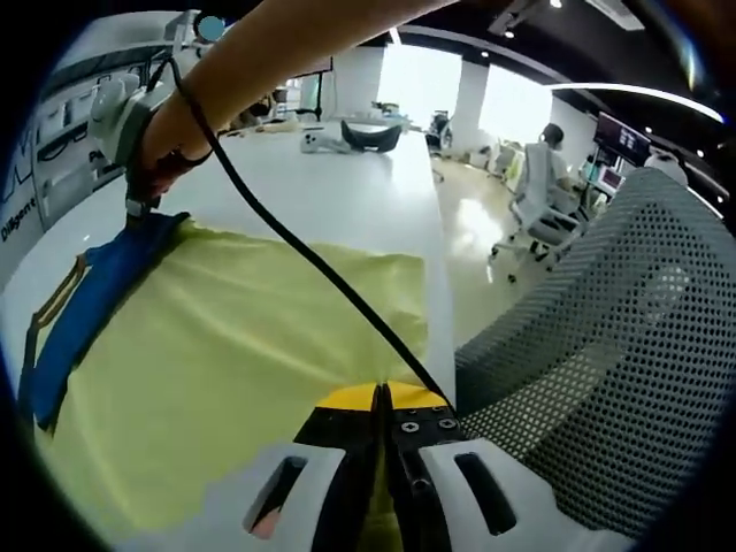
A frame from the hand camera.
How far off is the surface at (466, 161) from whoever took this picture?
Maybe 4471 millimetres.

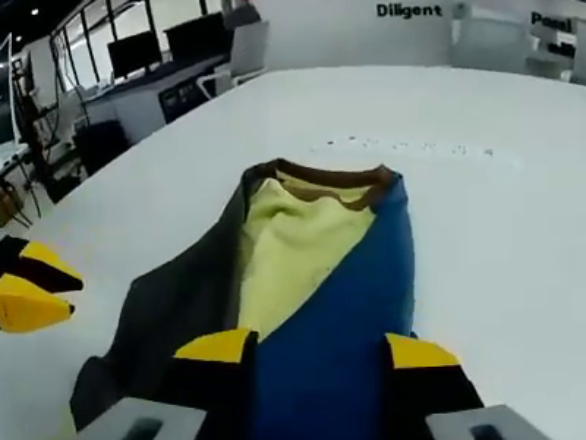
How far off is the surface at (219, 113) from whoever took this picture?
Maybe 695 millimetres.

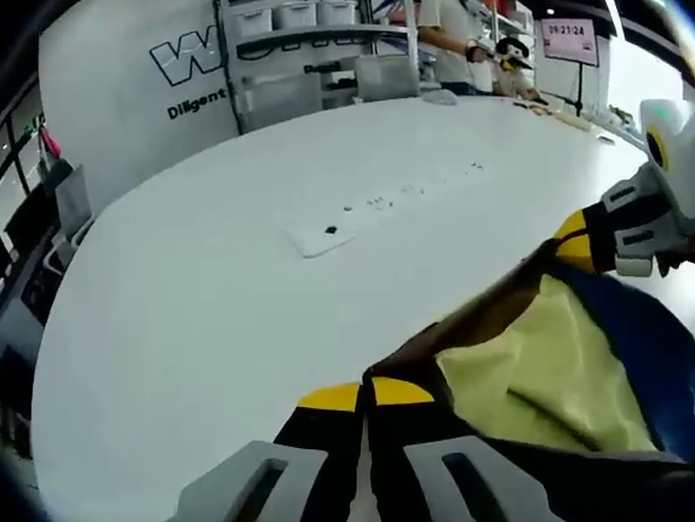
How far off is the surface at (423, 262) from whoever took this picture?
Maybe 184 millimetres.

